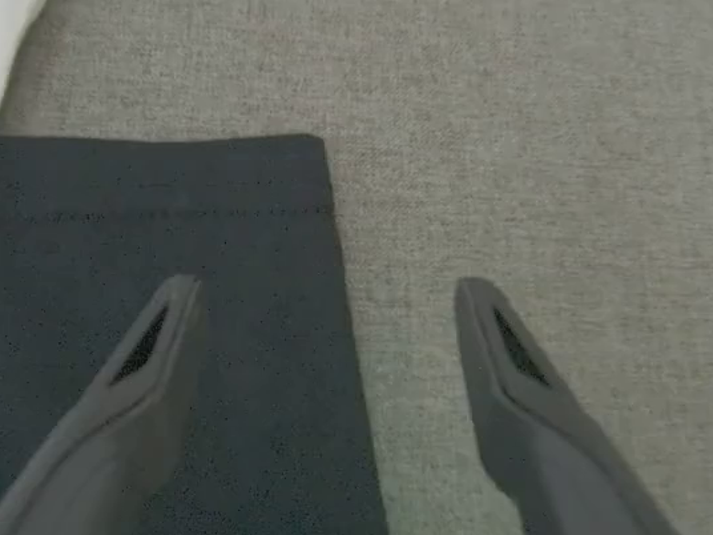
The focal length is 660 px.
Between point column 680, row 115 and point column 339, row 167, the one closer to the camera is point column 339, row 167.
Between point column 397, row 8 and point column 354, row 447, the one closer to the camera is point column 354, row 447.
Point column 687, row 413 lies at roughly 0.157 metres from the camera.
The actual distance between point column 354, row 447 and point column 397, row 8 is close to 0.111 metres.
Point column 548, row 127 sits 0.169 metres from the camera.
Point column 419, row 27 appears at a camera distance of 0.170 metres.
